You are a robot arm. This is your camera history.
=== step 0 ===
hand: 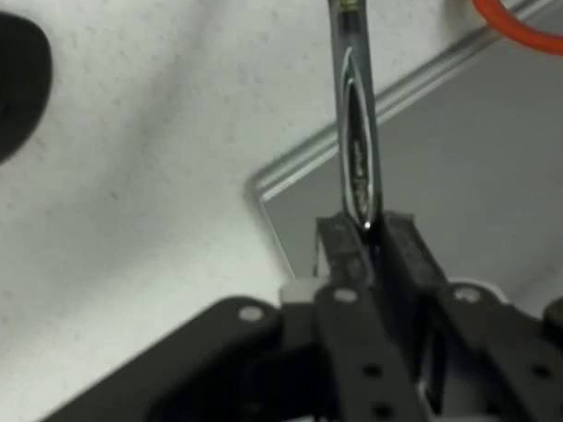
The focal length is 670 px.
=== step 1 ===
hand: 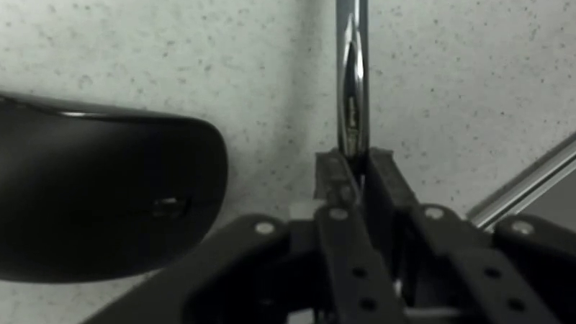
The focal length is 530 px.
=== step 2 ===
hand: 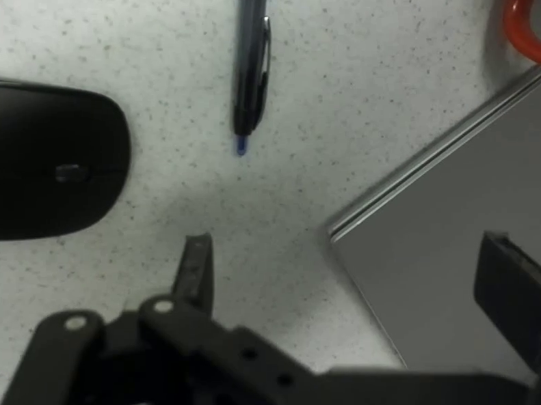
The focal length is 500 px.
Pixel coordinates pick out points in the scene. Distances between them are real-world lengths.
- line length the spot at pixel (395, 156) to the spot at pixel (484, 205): 7 cm
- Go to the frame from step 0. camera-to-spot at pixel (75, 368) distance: 34 cm
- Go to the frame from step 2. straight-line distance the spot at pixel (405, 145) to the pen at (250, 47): 11 cm
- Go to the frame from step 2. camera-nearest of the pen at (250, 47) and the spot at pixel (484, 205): The pen at (250, 47)
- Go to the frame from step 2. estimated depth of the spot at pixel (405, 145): 28 cm
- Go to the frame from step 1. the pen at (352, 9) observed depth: 17 cm
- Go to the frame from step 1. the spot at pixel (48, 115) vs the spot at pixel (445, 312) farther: The spot at pixel (48, 115)
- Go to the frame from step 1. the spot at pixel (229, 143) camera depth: 20 cm
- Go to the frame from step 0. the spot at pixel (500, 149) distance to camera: 40 cm
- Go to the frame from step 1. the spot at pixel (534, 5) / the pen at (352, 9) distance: 11 cm
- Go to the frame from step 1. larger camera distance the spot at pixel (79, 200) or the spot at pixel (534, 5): The spot at pixel (534, 5)
